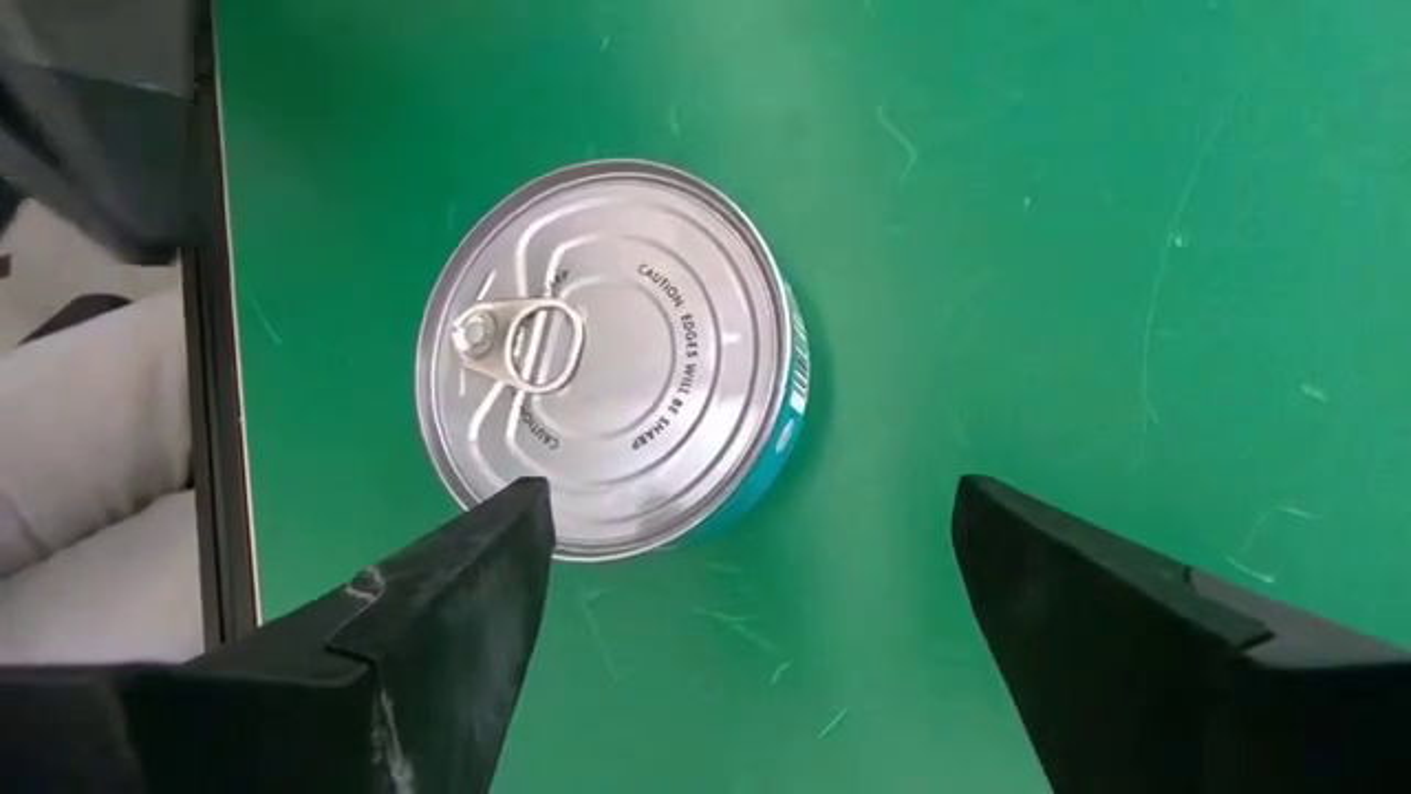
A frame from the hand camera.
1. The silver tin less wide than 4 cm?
no
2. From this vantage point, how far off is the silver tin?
15.8 cm
